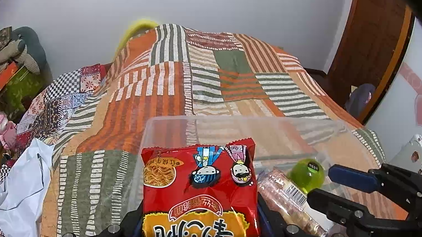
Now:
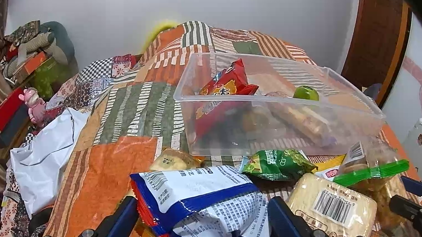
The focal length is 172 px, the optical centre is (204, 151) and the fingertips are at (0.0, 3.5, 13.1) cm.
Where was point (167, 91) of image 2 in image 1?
[123, 167]
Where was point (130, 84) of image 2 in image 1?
[80, 152]
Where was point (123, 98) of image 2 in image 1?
[74, 175]
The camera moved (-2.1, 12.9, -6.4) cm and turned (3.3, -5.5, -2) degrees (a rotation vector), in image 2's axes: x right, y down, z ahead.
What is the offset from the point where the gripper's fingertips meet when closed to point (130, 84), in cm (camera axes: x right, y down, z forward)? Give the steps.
Match in image 1: (80, 152)
Lens distortion: too large to triangulate
Depth by eye ≈ 27.7 cm
Right of the camera ≈ -13.5 cm
Down from the camera ≈ -12.2 cm
Offset = (right, down, depth) − fingertips = (-13.5, -12.2, 27.7) − (0.0, 3.5, 13.1) = (-13.5, -15.7, 14.6) cm
Between the fingers? no
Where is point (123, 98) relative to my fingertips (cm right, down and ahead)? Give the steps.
Match in image 1: (74, 175)
Lens distortion: too large to triangulate
Depth by eye ≈ 26.2 cm
Right of the camera ≈ -14.0 cm
Down from the camera ≈ -9.2 cm
Offset = (right, down, depth) − fingertips = (-14.0, -9.2, 26.2) − (0.0, 3.5, 13.1) = (-14.0, -12.7, 13.1) cm
Between the fingers? no
